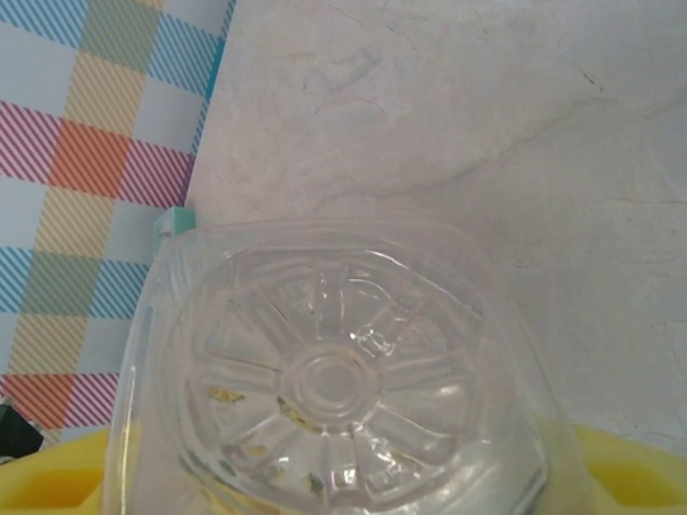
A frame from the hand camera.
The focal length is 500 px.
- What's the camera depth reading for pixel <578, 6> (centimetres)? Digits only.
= 29.8
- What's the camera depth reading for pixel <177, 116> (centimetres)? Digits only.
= 70.2
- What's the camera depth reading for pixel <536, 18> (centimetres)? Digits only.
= 31.8
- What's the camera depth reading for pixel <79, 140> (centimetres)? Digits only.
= 63.0
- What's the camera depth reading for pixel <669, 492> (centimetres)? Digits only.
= 6.3
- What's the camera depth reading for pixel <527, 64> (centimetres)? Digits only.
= 31.9
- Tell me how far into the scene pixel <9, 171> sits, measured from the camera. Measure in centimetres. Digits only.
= 59.1
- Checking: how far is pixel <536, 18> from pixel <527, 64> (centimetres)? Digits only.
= 3.0
